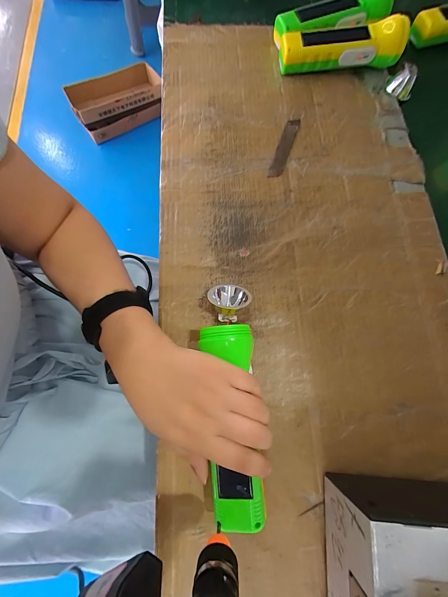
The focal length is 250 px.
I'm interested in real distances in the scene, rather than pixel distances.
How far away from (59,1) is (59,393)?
2307 millimetres

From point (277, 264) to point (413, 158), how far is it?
0.244m

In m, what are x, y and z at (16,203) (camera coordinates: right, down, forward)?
(-0.197, -0.090, 0.240)

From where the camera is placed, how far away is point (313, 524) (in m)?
0.228

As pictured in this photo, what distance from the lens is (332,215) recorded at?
312mm

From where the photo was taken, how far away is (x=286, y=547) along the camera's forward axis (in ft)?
0.733

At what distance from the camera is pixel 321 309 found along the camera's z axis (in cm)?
28.1

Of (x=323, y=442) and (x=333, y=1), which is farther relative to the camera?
(x=333, y=1)

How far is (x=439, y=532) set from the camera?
16.2 cm

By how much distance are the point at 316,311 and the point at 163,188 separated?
0.238 m

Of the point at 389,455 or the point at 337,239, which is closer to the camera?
the point at 389,455

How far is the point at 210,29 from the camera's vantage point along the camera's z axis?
391mm

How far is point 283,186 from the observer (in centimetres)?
32.2

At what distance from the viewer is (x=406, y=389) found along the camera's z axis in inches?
10.19

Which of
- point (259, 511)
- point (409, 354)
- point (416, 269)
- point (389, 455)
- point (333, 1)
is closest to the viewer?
point (259, 511)

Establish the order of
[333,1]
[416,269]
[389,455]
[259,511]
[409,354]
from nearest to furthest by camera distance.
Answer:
1. [259,511]
2. [389,455]
3. [409,354]
4. [416,269]
5. [333,1]

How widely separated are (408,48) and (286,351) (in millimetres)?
530

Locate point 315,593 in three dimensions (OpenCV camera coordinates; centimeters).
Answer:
(7.8, 25.2, 21.6)

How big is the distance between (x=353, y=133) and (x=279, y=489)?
0.442 meters

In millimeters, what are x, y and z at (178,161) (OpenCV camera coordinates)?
(-59, -177, 328)

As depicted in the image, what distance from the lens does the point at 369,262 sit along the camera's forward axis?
11.71 inches

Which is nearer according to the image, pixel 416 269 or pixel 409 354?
pixel 409 354

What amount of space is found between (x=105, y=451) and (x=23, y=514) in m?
0.086
